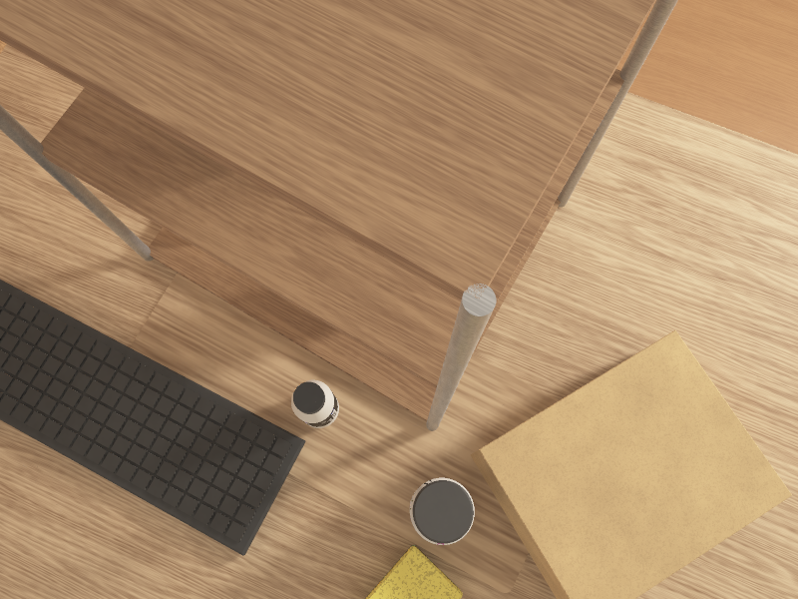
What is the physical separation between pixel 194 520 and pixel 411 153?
57.2 centimetres

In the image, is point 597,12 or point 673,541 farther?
point 673,541

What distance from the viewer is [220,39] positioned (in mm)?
313

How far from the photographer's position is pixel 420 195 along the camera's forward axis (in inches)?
11.54

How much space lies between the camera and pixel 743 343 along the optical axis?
80.2cm

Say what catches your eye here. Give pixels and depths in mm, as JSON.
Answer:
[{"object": "jar", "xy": [442, 511], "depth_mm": 656}, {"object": "bottle", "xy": [314, 403], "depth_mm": 694}]

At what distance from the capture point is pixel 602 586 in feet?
2.119

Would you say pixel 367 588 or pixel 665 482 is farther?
pixel 367 588

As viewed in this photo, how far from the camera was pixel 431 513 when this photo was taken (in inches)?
25.82

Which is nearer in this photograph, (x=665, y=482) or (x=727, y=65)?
(x=665, y=482)

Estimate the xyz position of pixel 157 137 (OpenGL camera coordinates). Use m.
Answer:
(-0.195, 0.131, -0.579)

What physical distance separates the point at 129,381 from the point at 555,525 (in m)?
0.467

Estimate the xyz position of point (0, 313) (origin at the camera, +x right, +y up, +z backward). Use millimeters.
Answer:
(-444, -16, -802)

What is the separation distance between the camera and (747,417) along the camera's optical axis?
781 millimetres

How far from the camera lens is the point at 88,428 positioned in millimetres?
765

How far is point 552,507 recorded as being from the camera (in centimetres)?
66.4

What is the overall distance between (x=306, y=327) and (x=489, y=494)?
266mm

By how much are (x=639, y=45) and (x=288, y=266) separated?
315mm
